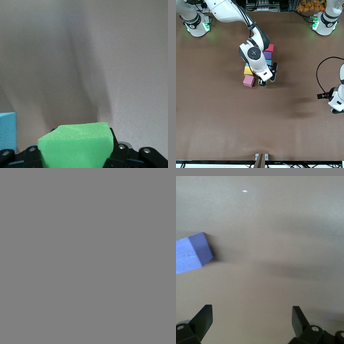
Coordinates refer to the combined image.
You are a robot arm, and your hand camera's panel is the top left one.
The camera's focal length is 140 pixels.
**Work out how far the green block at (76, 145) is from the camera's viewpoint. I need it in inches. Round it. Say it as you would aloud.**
four inches

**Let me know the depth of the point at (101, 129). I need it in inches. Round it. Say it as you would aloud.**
five inches

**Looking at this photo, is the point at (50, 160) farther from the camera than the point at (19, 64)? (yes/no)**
no

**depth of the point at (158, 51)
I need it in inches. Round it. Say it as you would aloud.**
eight inches

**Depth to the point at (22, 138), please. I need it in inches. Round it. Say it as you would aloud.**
eight inches

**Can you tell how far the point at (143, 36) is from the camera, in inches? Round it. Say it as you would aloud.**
eight inches

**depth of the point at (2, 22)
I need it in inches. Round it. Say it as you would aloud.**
eight inches

